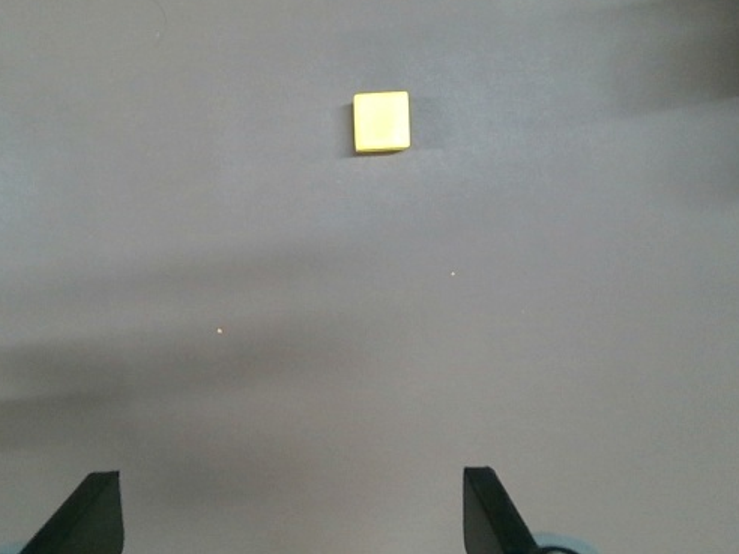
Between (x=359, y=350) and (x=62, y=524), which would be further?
(x=359, y=350)

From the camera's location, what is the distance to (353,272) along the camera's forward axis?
0.580 meters

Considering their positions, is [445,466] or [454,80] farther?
[445,466]

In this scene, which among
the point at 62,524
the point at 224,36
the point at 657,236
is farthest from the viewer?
the point at 657,236

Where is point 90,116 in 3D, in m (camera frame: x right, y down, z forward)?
(-0.273, -0.158, 0.548)

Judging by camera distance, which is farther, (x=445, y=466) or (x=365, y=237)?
(x=445, y=466)

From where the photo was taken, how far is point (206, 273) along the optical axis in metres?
0.576

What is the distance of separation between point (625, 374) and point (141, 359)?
49.3cm

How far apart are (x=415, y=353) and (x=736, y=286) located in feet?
1.054

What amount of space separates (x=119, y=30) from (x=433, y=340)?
43.0cm

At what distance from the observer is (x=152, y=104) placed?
0.548 meters

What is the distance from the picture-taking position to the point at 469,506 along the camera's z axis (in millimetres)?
149

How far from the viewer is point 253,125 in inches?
21.84

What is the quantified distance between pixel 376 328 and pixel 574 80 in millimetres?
303

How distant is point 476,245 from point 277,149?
217 millimetres

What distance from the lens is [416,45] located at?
54.8 cm

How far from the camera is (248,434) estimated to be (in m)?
0.603

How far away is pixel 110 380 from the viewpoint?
591mm

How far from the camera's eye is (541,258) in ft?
1.910

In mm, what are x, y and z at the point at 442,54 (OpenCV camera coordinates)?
(68, -210, 550)

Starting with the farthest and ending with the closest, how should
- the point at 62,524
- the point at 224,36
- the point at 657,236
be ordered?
1. the point at 657,236
2. the point at 224,36
3. the point at 62,524

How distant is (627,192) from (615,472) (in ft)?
0.942

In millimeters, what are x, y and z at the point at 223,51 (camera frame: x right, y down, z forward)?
(-140, -216, 543)
